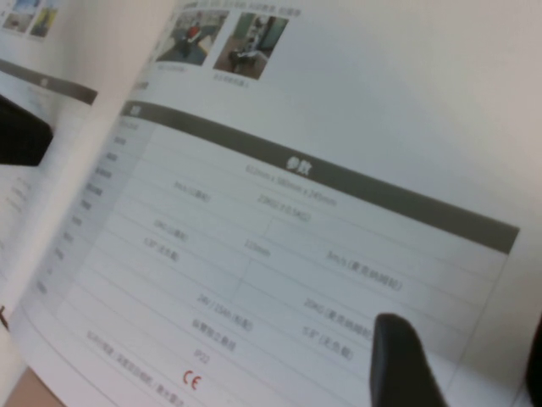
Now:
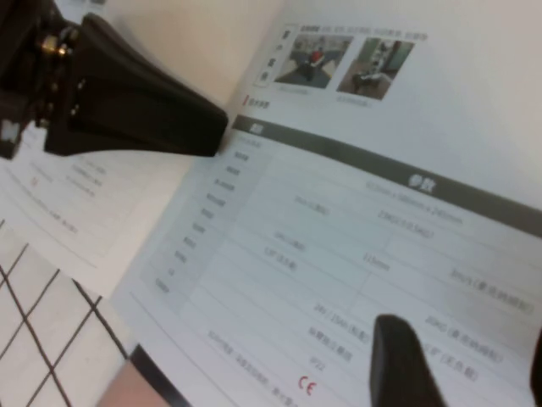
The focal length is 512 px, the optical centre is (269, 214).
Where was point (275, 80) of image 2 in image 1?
[156, 60]
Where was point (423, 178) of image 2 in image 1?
[300, 161]
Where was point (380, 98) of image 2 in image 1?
[257, 78]
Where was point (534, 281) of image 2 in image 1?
[402, 257]
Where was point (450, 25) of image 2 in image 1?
[322, 1]
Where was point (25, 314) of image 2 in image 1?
out of view
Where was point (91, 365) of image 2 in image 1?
out of view
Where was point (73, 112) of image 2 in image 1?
out of view
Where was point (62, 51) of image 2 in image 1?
out of view
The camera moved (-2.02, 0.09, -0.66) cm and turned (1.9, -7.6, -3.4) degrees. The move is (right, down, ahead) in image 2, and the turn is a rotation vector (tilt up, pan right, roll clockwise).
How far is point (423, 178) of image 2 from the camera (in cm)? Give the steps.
In image 1: (300, 161)
Lens distortion: small
Without the rotation = (300, 161) rotated by (-1.9, 7.6, 3.4) degrees = (372, 181)
Disparity in x = 372 - 423 = -51 px
Pixels from centre = 372 - 269 = 103 px
Depth = (focal length * move right - pixels from centre * move ahead) / disparity = (512 * (-2.02) - 103 * (-0.66)) / (-51) = (-1034.24 - (-67.98)) / (-51) = -966.26 / (-51) = 18.9 cm
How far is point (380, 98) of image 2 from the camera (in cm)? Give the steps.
In image 1: (257, 78)
Lens distortion: small
Without the rotation = (257, 78) rotated by (-1.9, 7.6, 3.4) degrees = (333, 97)
Disparity in x = 333 - 380 = -47 px
Pixels from centre = 333 - 269 = 64 px
Depth = (focal length * move right - pixels from centre * move ahead) / disparity = (512 * (-2.02) - 64 * (-0.66)) / (-47) = (-1034.24 - (-42.24)) / (-47) = -992 / (-47) = 21.1 cm
